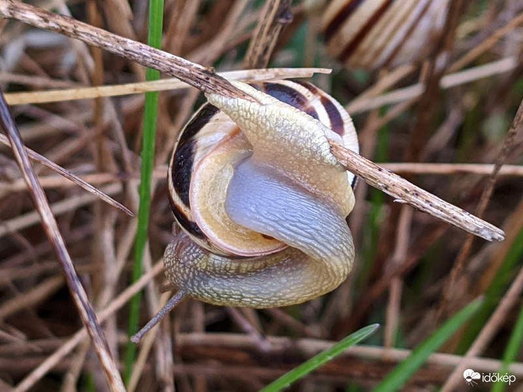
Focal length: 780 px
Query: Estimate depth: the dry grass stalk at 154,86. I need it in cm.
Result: Approximately 9.2 cm
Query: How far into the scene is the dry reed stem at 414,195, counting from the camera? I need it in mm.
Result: Approximately 83 mm
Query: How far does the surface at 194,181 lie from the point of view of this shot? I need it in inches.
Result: Approximately 3.6 in
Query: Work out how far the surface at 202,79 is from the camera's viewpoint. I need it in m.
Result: Approximately 0.084 m
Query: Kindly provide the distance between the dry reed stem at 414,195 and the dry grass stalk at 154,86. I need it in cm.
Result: Approximately 3.3 cm
